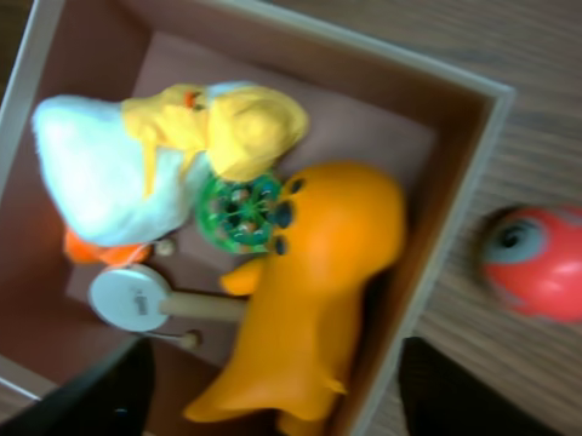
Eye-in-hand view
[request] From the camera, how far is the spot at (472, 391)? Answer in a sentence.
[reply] The camera is 6.7 cm from the spot at (472, 391).
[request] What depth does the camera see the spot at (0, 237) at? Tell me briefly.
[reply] 18.3 cm, roughly.
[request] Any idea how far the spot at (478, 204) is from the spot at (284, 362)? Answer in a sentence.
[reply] The distance is about 14.3 cm.
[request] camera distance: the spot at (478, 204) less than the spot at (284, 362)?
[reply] no
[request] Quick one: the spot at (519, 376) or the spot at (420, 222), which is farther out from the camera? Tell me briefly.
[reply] Farther: the spot at (519, 376)
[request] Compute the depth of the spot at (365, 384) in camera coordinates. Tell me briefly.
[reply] 16.7 cm from the camera.
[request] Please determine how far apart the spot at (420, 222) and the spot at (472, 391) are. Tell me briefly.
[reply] Roughly 13.2 cm in a straight line.
